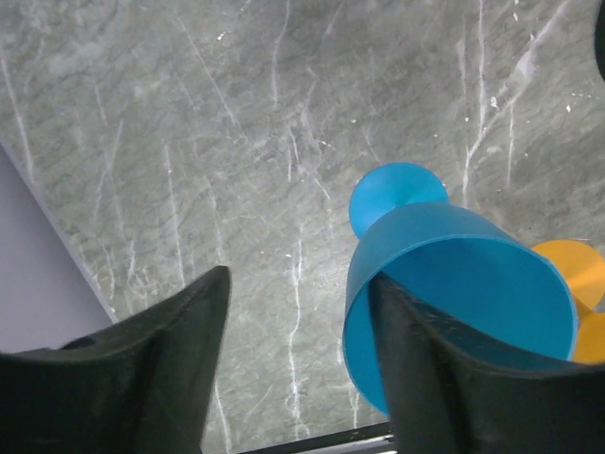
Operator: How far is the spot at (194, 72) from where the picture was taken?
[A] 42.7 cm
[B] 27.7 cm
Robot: B
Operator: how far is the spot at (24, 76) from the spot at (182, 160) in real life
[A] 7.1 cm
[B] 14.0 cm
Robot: B
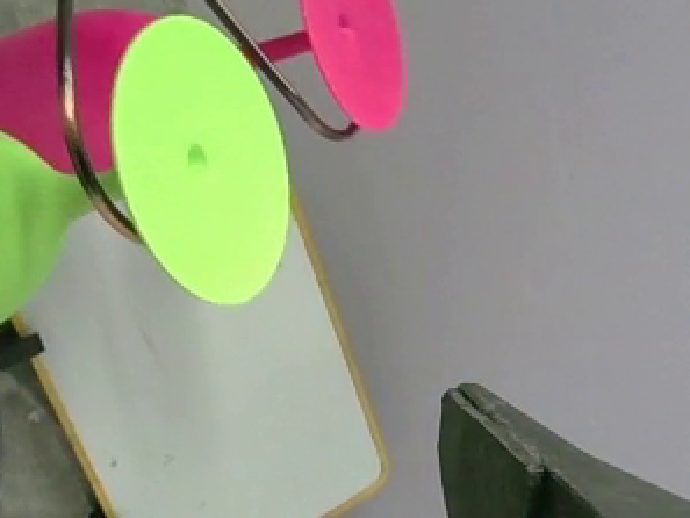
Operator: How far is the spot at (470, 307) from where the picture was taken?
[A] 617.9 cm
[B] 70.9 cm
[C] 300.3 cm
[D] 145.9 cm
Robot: B
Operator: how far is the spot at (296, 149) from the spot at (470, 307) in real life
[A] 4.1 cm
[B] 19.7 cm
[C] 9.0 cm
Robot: B
